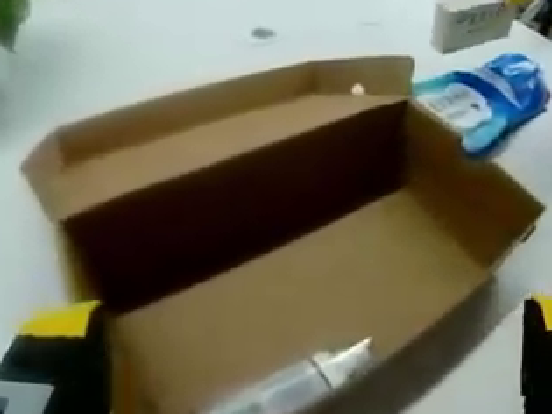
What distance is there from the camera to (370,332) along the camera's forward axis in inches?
9.85

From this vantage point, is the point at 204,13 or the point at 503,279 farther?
the point at 204,13

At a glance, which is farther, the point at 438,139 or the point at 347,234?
the point at 347,234

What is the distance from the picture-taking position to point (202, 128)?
360 mm

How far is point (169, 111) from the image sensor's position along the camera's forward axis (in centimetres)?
35.4

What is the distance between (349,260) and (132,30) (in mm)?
529

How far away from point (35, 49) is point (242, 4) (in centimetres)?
40.9

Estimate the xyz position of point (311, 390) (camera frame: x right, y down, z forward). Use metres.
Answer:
(0.018, 0.109, 0.200)

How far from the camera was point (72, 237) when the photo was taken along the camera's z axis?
0.209m

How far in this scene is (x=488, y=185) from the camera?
0.251m

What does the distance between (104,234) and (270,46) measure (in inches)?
16.11

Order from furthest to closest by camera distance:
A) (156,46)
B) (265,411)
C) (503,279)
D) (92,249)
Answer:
(156,46) > (503,279) > (92,249) > (265,411)

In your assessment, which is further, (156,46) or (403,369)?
(156,46)

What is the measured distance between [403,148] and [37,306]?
346mm

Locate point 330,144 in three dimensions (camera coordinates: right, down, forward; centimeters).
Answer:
(4.1, -4.7, 27.9)

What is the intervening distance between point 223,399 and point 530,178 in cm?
38.6

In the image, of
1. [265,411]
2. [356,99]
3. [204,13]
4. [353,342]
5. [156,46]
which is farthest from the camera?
[204,13]

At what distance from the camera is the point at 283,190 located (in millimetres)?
282

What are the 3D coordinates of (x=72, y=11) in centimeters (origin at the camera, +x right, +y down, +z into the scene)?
(-45.3, -38.9, 62.7)

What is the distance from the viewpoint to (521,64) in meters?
0.416

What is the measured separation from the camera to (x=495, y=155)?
379mm

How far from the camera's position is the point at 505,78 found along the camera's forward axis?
0.407 meters

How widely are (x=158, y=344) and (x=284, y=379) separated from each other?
93 mm
